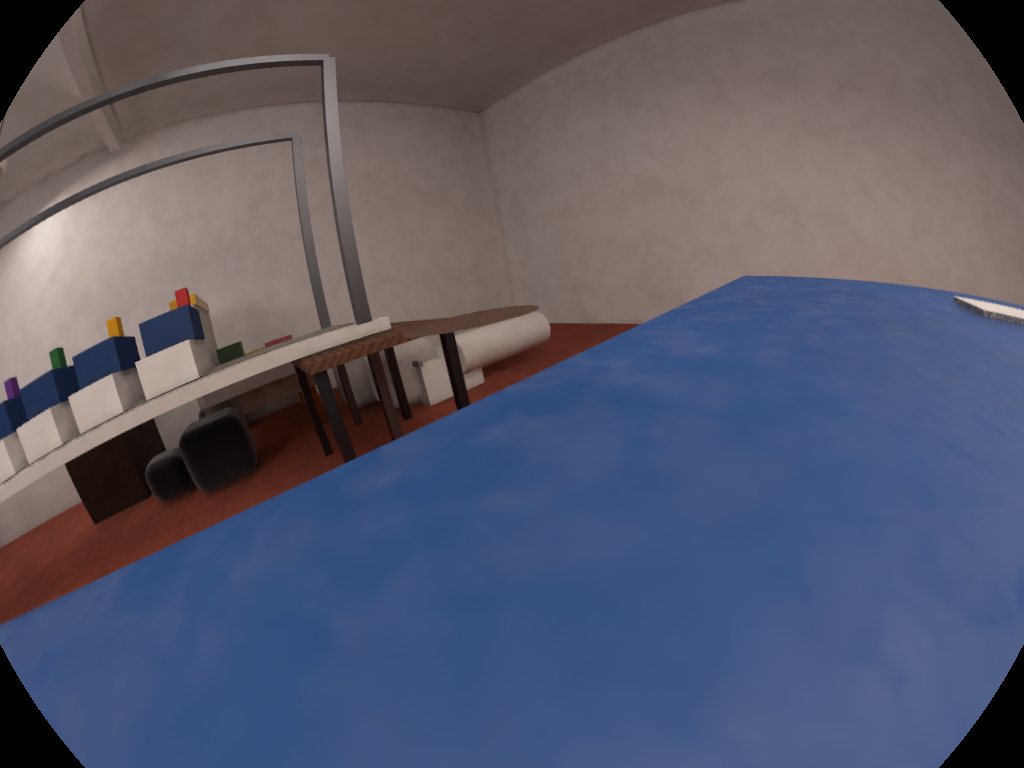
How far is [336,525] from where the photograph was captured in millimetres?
123

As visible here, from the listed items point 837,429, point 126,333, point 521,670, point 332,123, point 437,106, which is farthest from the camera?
point 437,106

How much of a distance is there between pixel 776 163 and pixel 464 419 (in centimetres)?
437.4

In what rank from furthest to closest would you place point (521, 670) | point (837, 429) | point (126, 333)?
point (126, 333), point (837, 429), point (521, 670)

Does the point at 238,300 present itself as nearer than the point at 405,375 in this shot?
No

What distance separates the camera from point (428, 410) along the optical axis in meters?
2.77

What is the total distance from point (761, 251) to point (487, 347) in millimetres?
3244

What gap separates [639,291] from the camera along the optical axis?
4.39m

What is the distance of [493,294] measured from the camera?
5.88m

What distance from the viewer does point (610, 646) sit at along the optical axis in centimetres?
6.2

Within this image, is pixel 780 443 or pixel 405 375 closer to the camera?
pixel 780 443

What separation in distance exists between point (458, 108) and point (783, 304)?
6569 mm

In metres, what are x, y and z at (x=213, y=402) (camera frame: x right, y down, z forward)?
(-2.431, 0.151, 2.081)

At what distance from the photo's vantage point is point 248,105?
99.38 inches

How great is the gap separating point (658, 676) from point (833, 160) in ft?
14.70

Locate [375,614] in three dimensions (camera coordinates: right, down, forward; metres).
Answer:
(-0.040, 0.067, 0.080)

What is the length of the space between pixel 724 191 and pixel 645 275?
5.166ft

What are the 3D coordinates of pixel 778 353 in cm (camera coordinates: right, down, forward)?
(20.7, -2.4, 21.3)

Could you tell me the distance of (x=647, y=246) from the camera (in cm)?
404.8

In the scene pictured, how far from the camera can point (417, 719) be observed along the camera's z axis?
0.159 feet

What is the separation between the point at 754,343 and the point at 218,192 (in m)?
5.12

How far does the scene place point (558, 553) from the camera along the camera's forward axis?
96 millimetres

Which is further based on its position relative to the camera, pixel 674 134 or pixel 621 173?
pixel 621 173
